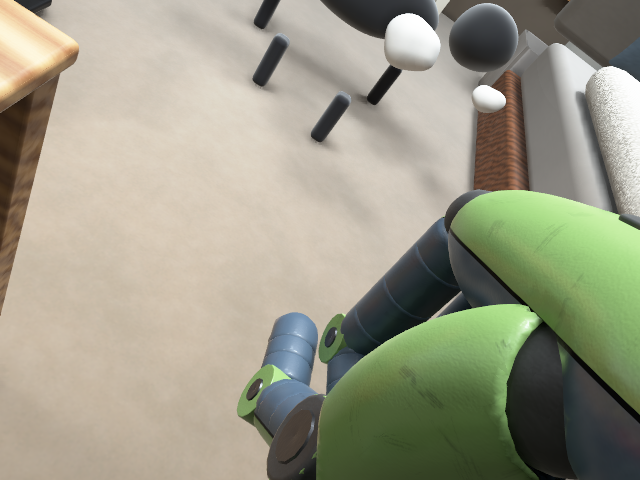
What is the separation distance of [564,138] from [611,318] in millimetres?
2255

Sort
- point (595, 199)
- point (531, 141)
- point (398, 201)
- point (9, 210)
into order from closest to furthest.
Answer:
point (9, 210) → point (595, 199) → point (398, 201) → point (531, 141)

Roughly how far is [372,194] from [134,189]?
91.7cm

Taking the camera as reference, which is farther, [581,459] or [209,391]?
[209,391]

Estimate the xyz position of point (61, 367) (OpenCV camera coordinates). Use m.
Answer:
(-0.532, 0.262, 1.120)

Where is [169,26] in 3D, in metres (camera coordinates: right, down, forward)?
(-0.565, -0.802, 2.047)

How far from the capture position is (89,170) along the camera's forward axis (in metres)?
1.456

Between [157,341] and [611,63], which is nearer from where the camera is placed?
[157,341]

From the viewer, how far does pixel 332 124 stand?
2020 mm

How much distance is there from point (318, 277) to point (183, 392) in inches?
22.77

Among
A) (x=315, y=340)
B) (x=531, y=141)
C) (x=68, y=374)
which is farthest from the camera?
(x=531, y=141)

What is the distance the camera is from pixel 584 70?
105.76 inches

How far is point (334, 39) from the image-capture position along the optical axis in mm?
2717

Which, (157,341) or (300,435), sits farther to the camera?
(157,341)

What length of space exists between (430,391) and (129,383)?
120.5 cm

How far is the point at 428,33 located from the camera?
6.237 ft

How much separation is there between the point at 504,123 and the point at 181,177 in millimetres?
1665

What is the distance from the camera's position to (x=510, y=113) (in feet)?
8.648

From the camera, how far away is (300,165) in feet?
6.400

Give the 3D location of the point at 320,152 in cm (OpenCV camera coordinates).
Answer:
(0.2, -33.2, 206.4)

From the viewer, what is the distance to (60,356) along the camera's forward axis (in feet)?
3.714

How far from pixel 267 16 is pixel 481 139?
47.70 inches

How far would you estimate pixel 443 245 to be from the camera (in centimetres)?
13.1
